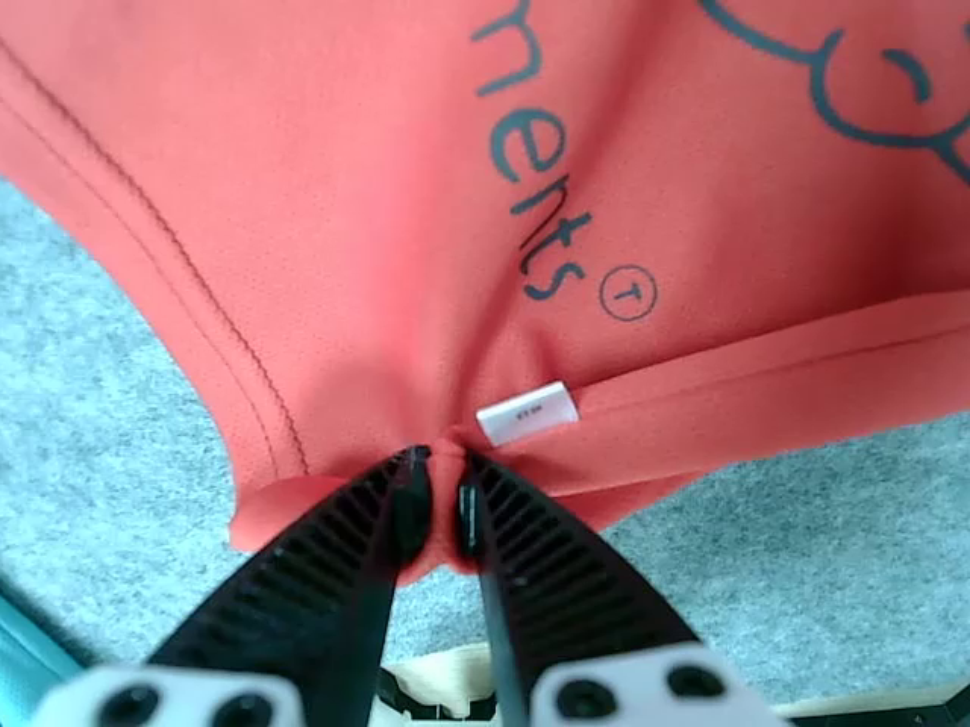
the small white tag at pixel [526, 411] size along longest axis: 2.0cm.
